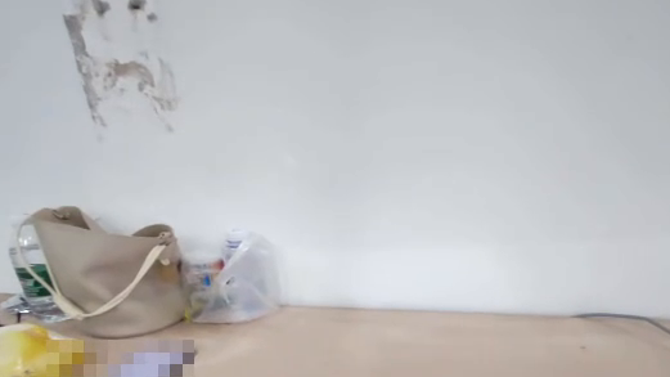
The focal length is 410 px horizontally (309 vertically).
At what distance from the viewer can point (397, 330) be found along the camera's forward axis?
537 mm

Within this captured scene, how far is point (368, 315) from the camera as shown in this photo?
61.2 centimetres

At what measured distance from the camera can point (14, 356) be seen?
1.365 feet

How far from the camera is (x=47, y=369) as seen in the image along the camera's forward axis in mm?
422

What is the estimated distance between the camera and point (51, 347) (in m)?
0.446

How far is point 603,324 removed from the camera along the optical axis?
0.524m

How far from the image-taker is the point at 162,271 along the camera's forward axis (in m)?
0.549
